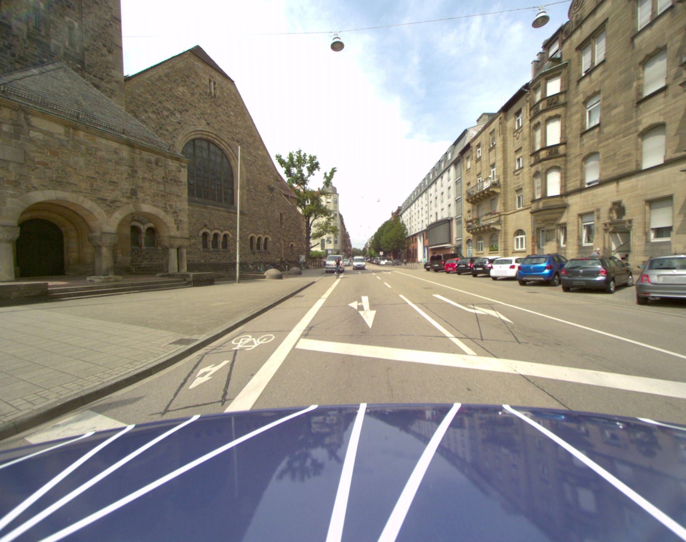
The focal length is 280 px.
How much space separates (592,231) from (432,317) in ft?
59.5

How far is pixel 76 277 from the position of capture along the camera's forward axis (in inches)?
627

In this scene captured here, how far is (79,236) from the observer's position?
1639cm

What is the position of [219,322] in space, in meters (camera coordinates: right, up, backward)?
(-3.13, -1.30, -7.45)

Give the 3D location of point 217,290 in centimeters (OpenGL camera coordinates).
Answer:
(-591, -92, -1384)

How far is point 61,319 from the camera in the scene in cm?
785

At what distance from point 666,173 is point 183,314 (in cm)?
2104

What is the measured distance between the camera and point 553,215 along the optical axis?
18.8m

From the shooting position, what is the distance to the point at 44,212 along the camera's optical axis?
1519 centimetres

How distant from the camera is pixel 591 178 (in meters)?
16.3

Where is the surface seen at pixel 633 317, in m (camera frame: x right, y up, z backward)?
(8.19, -1.32, -7.21)

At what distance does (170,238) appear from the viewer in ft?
48.4

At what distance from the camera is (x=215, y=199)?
26262 mm

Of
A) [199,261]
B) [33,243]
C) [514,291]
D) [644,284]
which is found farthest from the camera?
[199,261]

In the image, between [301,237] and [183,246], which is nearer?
[183,246]

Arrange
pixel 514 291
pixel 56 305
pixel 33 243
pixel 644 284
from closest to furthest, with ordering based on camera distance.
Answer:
pixel 644 284
pixel 56 305
pixel 514 291
pixel 33 243

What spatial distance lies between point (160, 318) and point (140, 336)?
1827mm

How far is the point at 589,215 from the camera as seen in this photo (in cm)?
1645

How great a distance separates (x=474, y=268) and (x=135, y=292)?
1990 centimetres

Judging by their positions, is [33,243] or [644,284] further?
[33,243]

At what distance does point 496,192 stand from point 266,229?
79.1 ft

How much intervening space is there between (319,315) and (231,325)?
2436 mm

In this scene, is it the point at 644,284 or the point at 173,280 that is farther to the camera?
the point at 173,280
